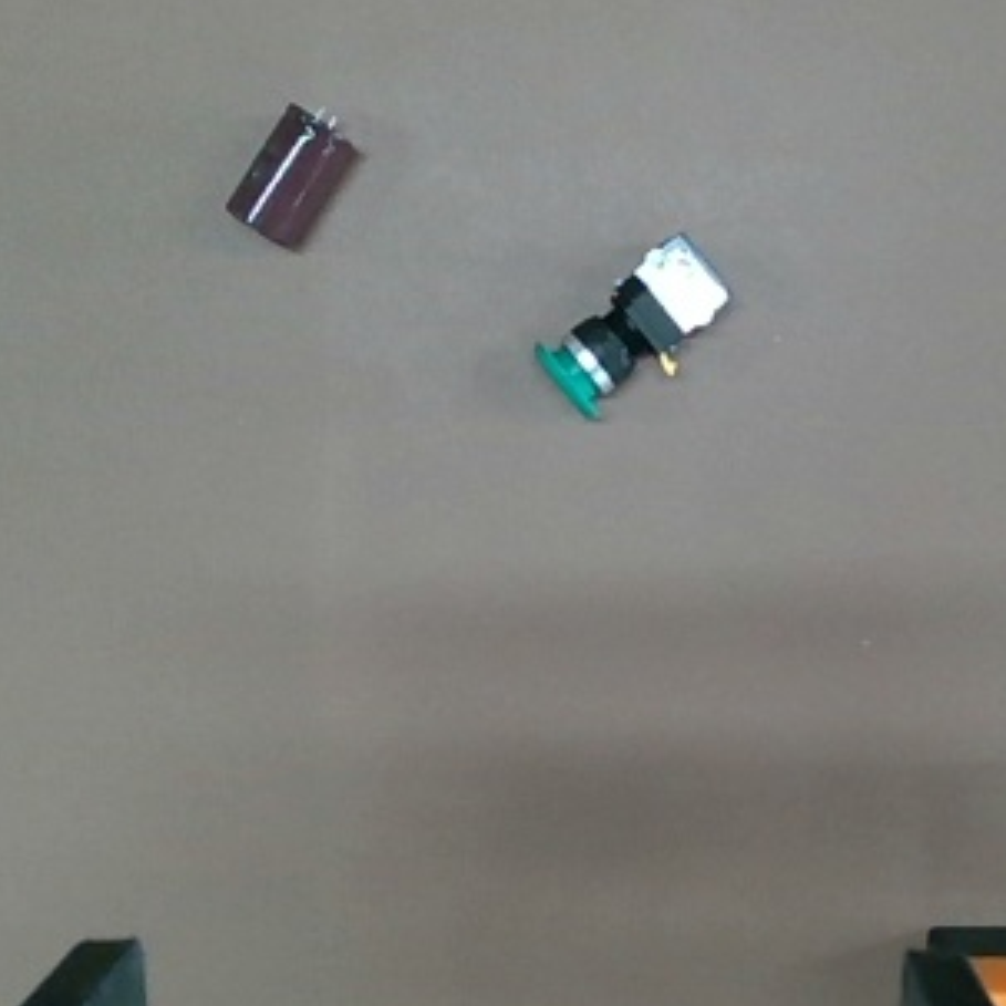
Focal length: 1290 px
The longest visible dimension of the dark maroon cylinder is 5 centimeters.
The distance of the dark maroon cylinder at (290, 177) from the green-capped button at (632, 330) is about 15 centimeters.
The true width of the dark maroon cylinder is 3 centimeters.
